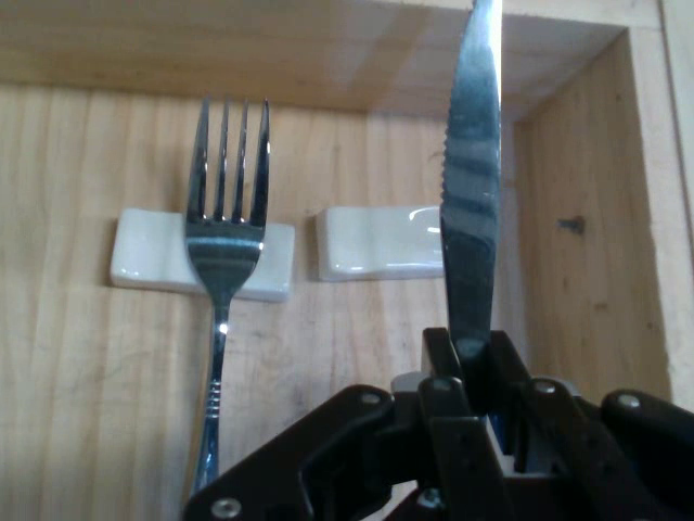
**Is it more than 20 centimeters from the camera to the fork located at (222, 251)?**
Yes

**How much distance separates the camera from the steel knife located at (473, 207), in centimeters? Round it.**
From where the picture was taken, the steel knife located at (473, 207) is about 17 centimeters away.

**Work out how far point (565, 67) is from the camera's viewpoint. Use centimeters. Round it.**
In camera coordinates, point (565, 67) has a depth of 29 centimeters.

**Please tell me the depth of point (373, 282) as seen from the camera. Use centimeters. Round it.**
From the viewpoint of this photo, point (373, 282) is 30 centimeters away.

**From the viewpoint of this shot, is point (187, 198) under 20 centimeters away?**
No

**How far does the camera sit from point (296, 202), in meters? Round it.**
The z-distance from the camera to point (296, 202) is 0.31 meters.

